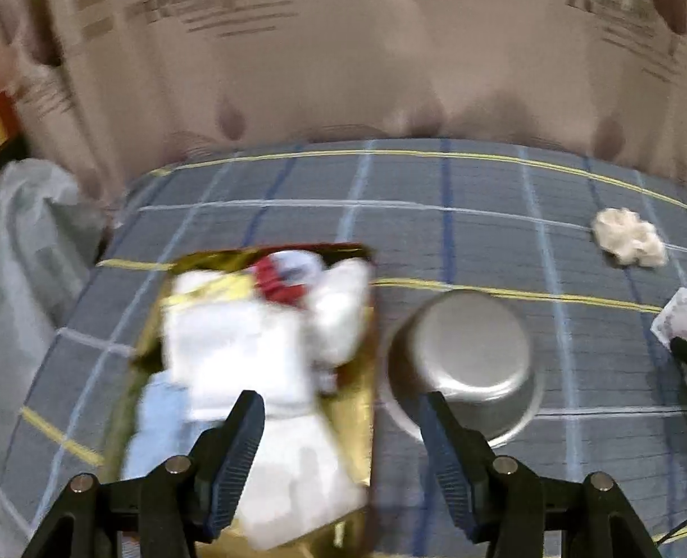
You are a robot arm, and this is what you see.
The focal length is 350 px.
(1) Looking at this photo, what's the depth of the surface at (191, 508)? Round it. Use a full sentence.
Solution: From the viewpoint of this photo, the surface at (191, 508) is 2 in away.
(2) Looking at this photo, what's the depth of the surface at (449, 123)? Round it. Use a full sentence.
Solution: From the viewpoint of this photo, the surface at (449, 123) is 16 in away.
(3) Looking at this photo, what's the depth of the surface at (538, 57)? Round it. Use a full sentence.
Solution: From the viewpoint of this photo, the surface at (538, 57) is 12 in away.
(4) Looking at this photo, what's the depth of the surface at (594, 349)? Round it. Use a full sentence.
Solution: From the viewpoint of this photo, the surface at (594, 349) is 9 in away.
(5) Looking at this photo, what's the depth of the surface at (396, 272)? Round it. Use a full sentence.
Solution: From the viewpoint of this photo, the surface at (396, 272) is 12 in away.
(6) Looking at this photo, what's the depth of the surface at (258, 383)? Round it. Use a full sentence.
Solution: From the viewpoint of this photo, the surface at (258, 383) is 7 in away.
(7) Between the surface at (258, 383) and the surface at (477, 508), how far is it? Round it. Use a full sentence.
Solution: The surface at (477, 508) and the surface at (258, 383) are 5 in apart.
